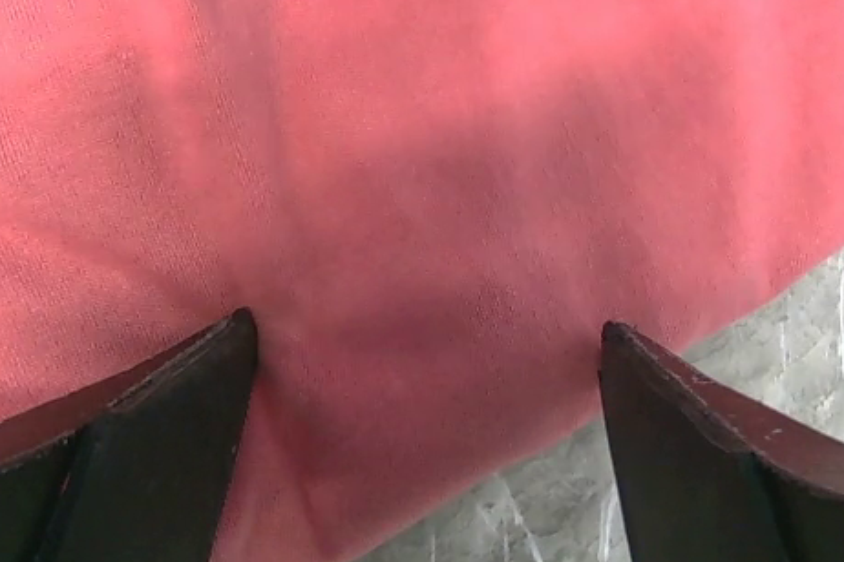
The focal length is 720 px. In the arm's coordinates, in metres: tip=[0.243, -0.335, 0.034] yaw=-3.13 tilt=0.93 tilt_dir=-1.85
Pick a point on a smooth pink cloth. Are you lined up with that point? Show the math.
Smooth pink cloth: at (448, 90)
Spot straight below the gripper: (415, 332)
Offset right in the image ≈ 0.007 m
Offset up in the image ≈ 0.052 m
Image right, in the arm's axes = (cos(yaw), sin(yaw)) = (cos(-3.13), sin(-3.13)) = (-1.000, -0.012)
Image up, in the arm's axes = (-sin(yaw), cos(yaw)) = (0.012, -1.000)
Move = offset right × image right + offset up × image up = 0.007 × (-1.000, -0.012) + 0.052 × (0.012, -1.000) = (-0.006, -0.052) m
Goal = tip + move = (0.243, -0.335) + (-0.006, -0.052) = (0.237, -0.387) m
Distance to move = √((-0.006)² + (-0.052)²) = 0.052 m
Lined up (within 0.02 m)? 0.052 ≥ 0.02, so no
